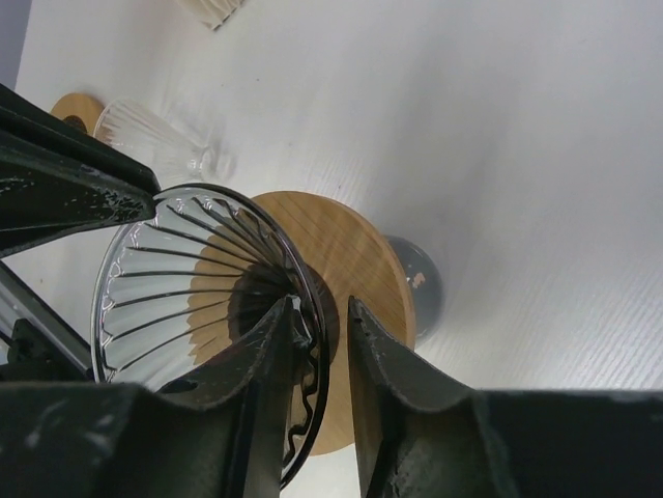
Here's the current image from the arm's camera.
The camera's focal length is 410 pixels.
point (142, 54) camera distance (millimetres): 426
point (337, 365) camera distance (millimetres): 171
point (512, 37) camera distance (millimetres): 261
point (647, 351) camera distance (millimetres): 233
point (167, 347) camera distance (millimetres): 182
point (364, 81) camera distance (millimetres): 310
